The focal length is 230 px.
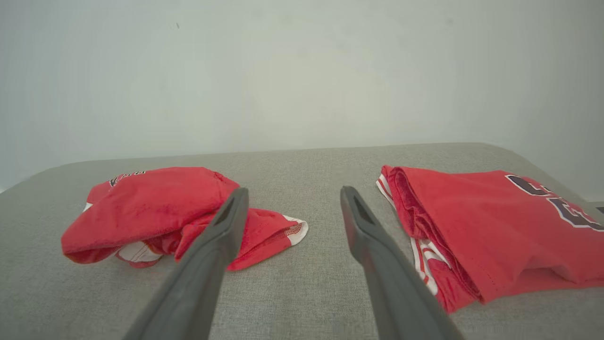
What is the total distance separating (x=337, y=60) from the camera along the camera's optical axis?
50.7 centimetres

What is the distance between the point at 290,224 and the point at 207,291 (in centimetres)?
17.6

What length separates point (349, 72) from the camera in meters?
0.517

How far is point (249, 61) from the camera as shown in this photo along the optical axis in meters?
0.522

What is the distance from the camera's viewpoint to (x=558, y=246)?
195mm

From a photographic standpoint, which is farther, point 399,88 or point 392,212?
point 399,88

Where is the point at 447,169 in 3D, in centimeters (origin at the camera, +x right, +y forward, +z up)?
(22.6, 35.5, 2.6)

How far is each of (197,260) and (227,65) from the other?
1.865 feet

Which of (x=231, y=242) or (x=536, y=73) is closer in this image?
(x=231, y=242)

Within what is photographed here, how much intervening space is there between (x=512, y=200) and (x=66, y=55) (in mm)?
933

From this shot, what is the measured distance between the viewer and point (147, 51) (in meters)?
0.527

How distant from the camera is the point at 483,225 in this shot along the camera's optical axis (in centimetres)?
20.1

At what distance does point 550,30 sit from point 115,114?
3.450 feet

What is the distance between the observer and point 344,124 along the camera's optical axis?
580mm

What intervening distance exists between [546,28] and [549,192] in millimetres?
432

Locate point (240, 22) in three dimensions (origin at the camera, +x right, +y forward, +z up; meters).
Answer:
(-0.131, 0.483, 0.350)

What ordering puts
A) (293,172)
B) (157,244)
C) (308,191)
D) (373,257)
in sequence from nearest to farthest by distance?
(373,257)
(157,244)
(308,191)
(293,172)

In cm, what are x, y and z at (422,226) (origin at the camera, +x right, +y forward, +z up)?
(11.5, 22.0, -3.9)

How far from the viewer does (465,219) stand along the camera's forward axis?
0.211 metres

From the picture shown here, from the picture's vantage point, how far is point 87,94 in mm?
592

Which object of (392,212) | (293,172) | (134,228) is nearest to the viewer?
(134,228)

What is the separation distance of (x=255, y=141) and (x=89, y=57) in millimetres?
455

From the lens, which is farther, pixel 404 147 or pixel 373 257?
pixel 404 147
